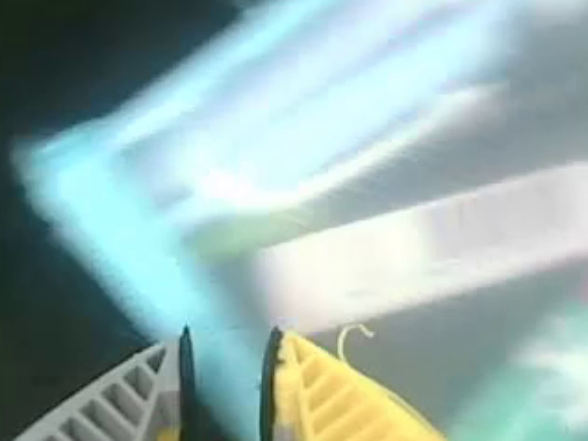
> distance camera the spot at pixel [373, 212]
Around 155 millimeters.
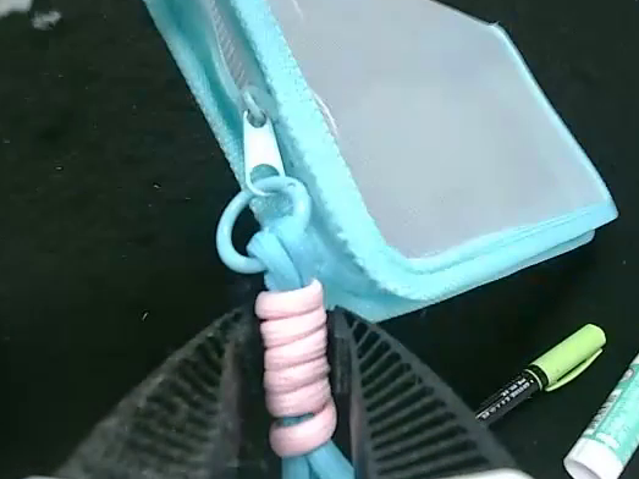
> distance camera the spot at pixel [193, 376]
Around 99 millimeters.
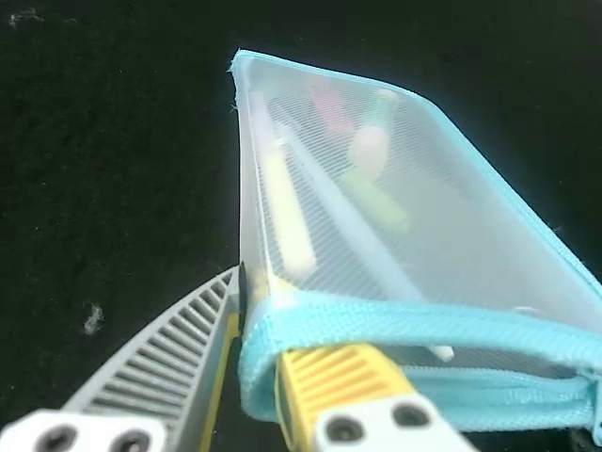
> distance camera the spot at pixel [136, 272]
Around 216 millimeters.
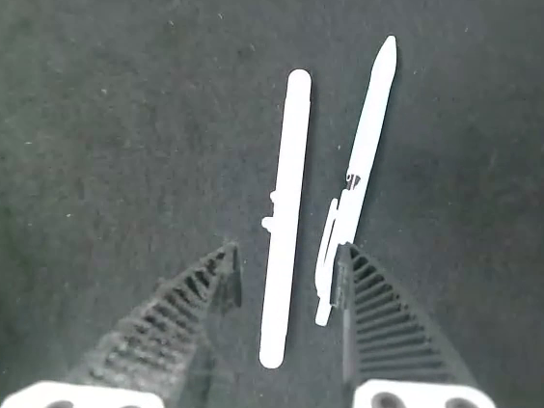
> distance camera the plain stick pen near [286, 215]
Around 216 millimeters.
